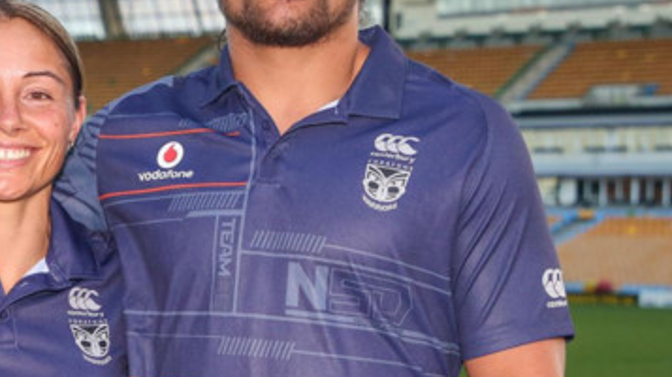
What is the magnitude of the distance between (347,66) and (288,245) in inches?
17.1

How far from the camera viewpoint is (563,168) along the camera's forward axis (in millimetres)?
42983

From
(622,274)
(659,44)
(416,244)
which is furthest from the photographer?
(659,44)

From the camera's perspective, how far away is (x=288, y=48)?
2607mm

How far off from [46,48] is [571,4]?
152 feet

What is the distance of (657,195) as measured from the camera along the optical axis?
42741 mm

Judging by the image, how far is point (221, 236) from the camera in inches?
95.7

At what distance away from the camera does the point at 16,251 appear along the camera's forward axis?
101 inches

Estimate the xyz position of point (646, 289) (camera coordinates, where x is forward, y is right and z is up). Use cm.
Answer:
(3552, 787, -259)

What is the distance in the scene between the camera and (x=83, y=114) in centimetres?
283

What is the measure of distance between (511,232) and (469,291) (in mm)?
126

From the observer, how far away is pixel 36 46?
103 inches

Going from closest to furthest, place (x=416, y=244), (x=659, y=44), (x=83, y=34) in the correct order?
(x=416, y=244)
(x=659, y=44)
(x=83, y=34)

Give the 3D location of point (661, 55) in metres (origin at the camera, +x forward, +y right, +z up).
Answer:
(45.81, 10.54, 4.30)

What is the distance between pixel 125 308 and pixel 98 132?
0.43 meters

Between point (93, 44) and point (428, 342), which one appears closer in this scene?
point (428, 342)

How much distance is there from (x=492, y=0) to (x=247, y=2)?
4693 centimetres

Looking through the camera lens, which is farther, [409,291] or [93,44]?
[93,44]

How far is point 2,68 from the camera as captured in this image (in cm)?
259

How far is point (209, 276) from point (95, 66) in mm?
51546

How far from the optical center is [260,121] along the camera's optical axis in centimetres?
254

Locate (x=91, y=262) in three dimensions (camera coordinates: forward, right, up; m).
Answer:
(2.61, -0.48, -0.14)

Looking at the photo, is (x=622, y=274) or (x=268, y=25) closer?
(x=268, y=25)
